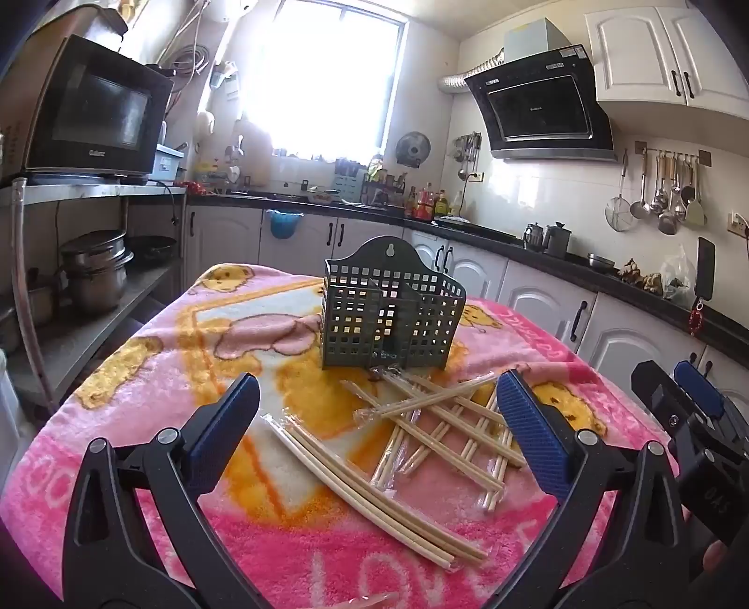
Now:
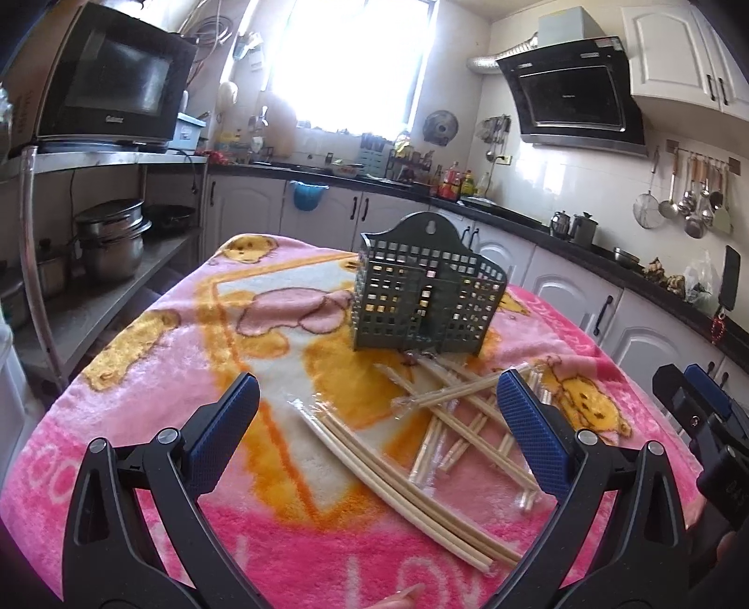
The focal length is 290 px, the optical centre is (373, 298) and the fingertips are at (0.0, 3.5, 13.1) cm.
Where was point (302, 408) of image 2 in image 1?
[272, 422]
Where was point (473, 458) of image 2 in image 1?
[434, 463]
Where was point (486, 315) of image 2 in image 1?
[449, 329]
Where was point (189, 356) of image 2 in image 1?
[171, 378]
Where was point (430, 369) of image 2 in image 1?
[395, 383]
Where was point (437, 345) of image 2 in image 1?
[402, 360]
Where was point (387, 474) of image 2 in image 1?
[350, 478]
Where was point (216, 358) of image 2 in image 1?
[196, 379]
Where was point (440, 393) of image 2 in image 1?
[404, 404]
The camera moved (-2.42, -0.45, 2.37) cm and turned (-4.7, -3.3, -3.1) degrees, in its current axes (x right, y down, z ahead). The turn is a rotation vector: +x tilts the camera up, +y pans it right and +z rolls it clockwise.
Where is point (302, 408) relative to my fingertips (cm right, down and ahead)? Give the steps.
In image 1: (272, 422)
Lens distortion: too large to triangulate
Depth ≈ 22.9 cm
Right of the camera ≈ -6.1 cm
Down from the camera ≈ 9.4 cm
From the fingertips = (right, down, depth) - fingertips = (-6.1, 9.4, 22.9) - (0.0, 3.5, 13.1) = (-6.1, 5.9, 9.8) cm
If I closed now, would that point be between the fingertips? no
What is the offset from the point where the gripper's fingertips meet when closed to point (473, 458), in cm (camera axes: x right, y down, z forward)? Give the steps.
In image 1: (434, 463)
Lens distortion: too large to triangulate
Depth ≈ 20.6 cm
Right of the camera ≈ 8.3 cm
Down from the camera ≈ 13.4 cm
From the fingertips = (right, down, depth) - fingertips = (8.3, 13.4, 20.6) - (0.0, 3.5, 13.1) = (8.3, 9.9, 7.5) cm
If I closed now, would that point be between the fingertips? no
